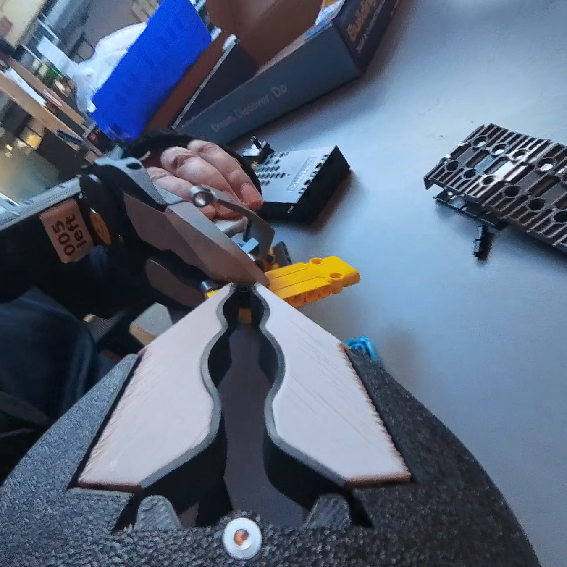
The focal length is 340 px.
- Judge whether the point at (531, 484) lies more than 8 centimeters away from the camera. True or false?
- true
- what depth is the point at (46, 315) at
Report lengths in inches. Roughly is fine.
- Measured from the camera, the point at (46, 315) is 13 inches away.
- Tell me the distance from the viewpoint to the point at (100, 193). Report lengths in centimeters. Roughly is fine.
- The point at (100, 193) appears at a camera distance of 20 centimeters.
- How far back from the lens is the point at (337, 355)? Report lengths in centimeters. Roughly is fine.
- Seen from the camera, the point at (337, 355) lies at a depth of 10 centimeters.
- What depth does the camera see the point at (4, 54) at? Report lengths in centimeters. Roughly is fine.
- In camera coordinates, the point at (4, 54) has a depth of 492 centimeters.
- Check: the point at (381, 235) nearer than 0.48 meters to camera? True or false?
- true
